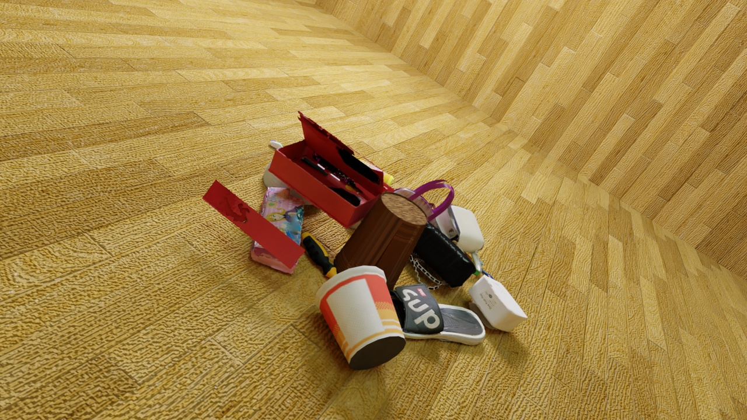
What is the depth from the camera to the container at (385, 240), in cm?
102.5
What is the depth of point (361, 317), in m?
0.79
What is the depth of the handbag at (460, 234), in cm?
131.0
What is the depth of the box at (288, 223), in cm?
101.5
